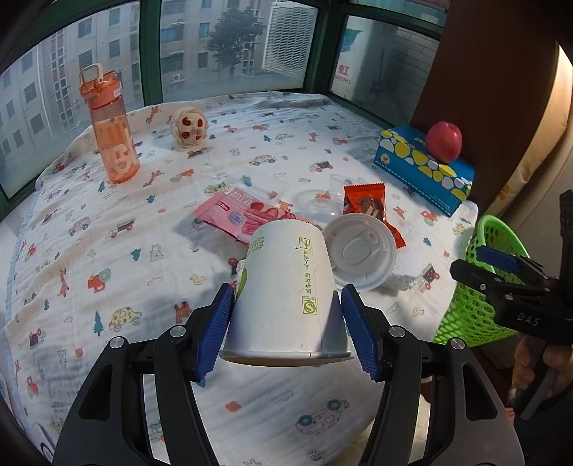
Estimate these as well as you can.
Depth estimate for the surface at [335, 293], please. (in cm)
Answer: roughly 12.2 centimetres
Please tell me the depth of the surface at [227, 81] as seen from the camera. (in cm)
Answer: roughly 57.3 centimetres
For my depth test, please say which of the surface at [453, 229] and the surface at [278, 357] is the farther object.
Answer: the surface at [453, 229]
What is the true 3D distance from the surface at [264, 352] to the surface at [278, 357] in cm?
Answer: roughly 0.7 centimetres
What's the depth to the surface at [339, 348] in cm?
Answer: roughly 9.5 centimetres
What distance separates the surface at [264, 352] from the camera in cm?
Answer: roughly 8.7 centimetres
